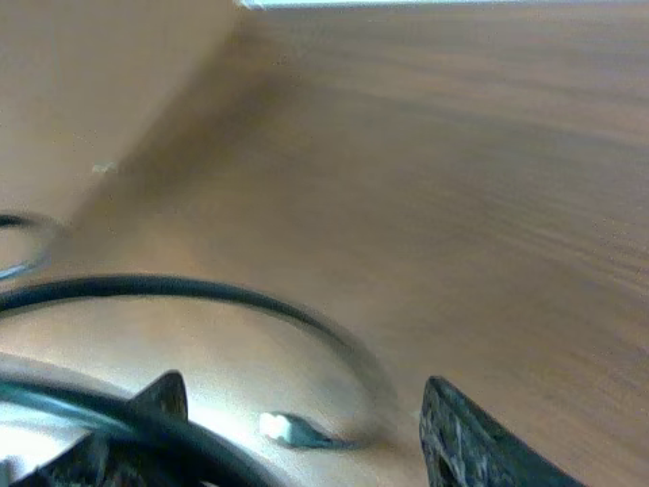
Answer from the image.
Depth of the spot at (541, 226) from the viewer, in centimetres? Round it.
About 32 cm

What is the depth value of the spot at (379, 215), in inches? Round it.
About 16 in

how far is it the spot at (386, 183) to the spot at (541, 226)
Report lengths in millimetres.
About 150 mm

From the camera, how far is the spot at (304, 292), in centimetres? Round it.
About 41 cm

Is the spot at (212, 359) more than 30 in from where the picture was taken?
No

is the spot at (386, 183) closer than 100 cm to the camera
Yes

